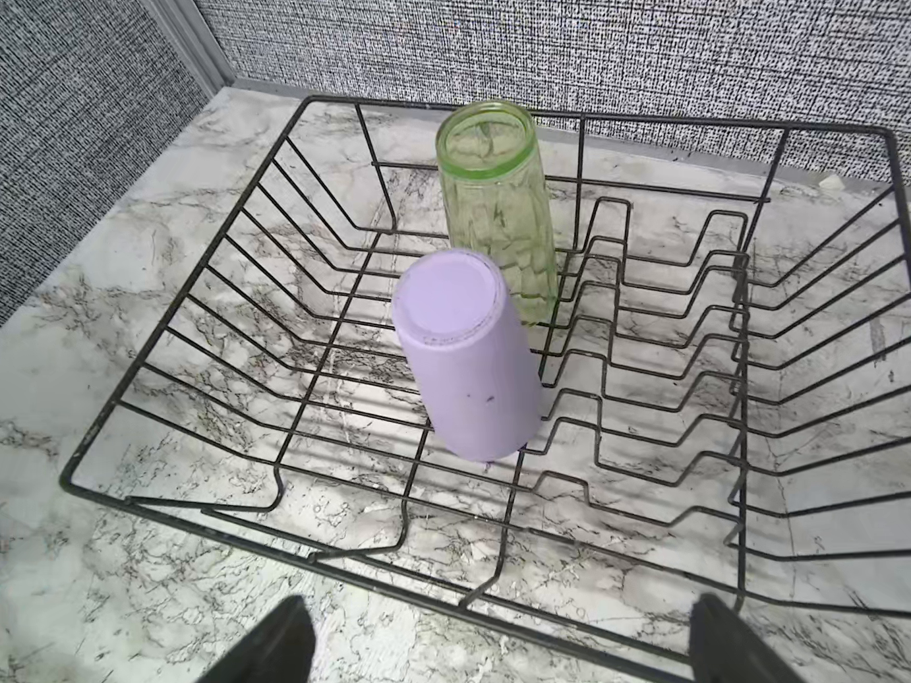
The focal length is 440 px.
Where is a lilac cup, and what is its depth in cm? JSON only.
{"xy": [465, 344], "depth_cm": 21.3}
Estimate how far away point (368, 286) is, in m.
0.44
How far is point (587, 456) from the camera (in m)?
0.34
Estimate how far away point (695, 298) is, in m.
0.38
